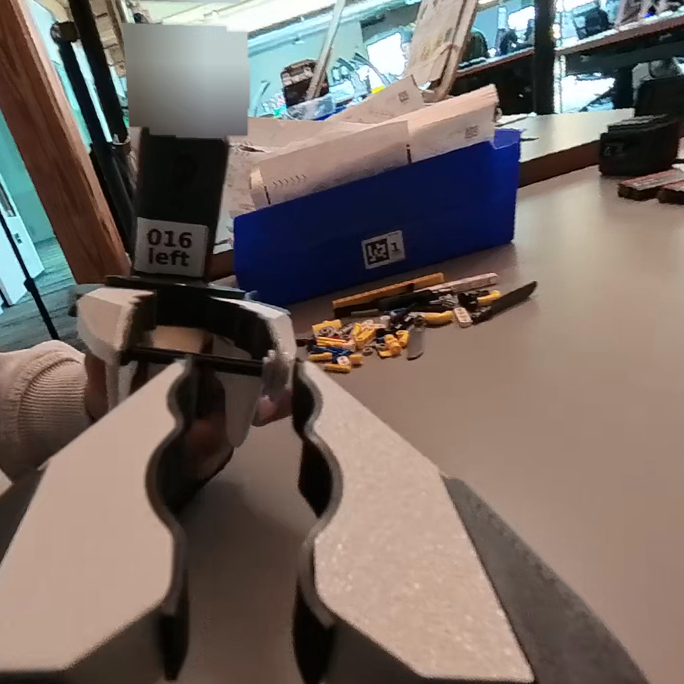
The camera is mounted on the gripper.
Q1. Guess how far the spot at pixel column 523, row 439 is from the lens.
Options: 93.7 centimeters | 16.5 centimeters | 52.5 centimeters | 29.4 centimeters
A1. 29.4 centimeters

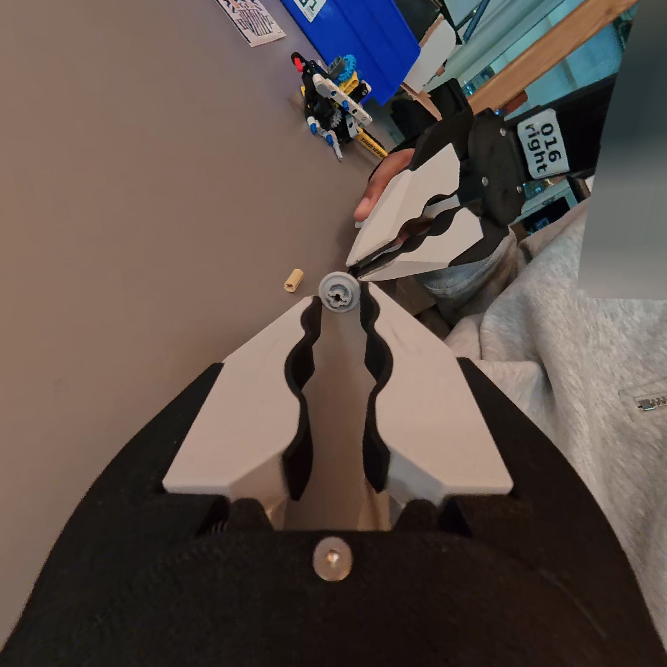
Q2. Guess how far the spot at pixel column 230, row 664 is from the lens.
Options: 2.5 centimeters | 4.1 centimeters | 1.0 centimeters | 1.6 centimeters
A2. 4.1 centimeters

